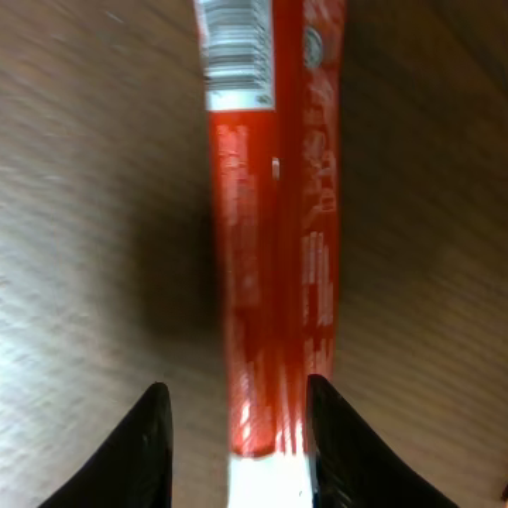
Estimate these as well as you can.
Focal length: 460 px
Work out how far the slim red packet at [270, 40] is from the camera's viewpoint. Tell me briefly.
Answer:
That's 90 millimetres.
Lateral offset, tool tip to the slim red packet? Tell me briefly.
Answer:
Close to 9 millimetres to the right.
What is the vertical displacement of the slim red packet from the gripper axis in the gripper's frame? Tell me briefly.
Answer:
The slim red packet is 72 millimetres up.
